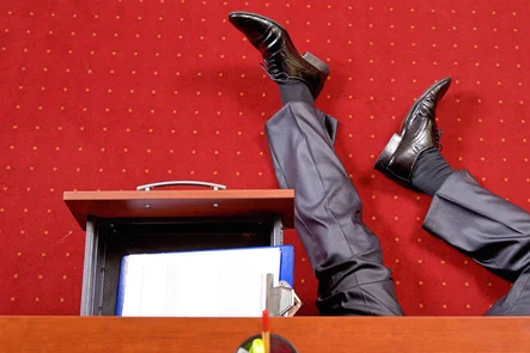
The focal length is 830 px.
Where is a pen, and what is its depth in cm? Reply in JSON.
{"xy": [266, 339], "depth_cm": 105.9}
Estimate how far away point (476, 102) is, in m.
2.04
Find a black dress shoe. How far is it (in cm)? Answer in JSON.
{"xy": [413, 137], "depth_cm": 191.4}
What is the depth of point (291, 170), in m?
1.76
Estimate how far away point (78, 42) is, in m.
2.01
